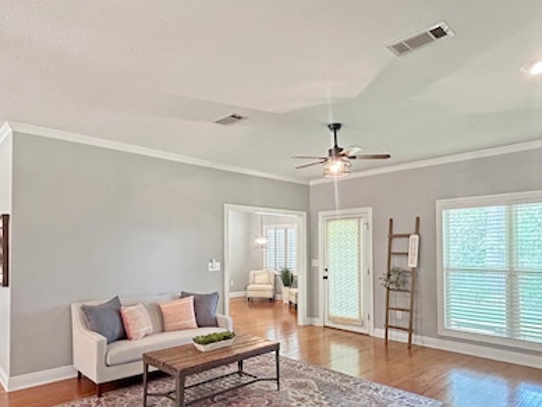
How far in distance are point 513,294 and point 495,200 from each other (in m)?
1.23

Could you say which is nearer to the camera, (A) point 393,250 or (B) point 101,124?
(B) point 101,124

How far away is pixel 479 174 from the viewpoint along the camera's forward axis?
5493 millimetres

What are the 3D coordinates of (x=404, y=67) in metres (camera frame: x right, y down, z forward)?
(0.94, -0.96, 2.95)

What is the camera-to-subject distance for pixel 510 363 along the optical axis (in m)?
4.92

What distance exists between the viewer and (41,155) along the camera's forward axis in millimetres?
4000

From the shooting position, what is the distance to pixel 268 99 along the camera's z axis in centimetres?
345

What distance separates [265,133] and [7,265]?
3.09 m

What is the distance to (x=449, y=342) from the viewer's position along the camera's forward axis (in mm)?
5477

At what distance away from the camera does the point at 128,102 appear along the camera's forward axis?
340 cm

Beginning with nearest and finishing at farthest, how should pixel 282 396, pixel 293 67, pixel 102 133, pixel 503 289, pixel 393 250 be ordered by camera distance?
pixel 293 67 < pixel 282 396 < pixel 102 133 < pixel 503 289 < pixel 393 250

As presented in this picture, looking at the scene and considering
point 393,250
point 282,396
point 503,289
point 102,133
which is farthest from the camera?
point 393,250

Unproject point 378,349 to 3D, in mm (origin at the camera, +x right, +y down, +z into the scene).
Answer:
(1493, 2079, 5446)

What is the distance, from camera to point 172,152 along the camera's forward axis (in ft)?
16.8

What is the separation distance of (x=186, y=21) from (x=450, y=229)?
4817 millimetres

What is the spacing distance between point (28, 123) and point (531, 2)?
4.16 m

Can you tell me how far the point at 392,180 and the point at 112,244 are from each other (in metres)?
4.32

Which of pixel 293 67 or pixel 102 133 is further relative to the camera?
pixel 102 133

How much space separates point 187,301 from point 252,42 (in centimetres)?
316

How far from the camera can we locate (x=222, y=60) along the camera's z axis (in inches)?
107

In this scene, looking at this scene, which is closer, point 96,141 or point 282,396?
point 282,396

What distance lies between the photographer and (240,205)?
613 cm

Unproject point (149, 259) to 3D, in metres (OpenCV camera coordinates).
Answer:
(-1.59, 0.74, 4.83)
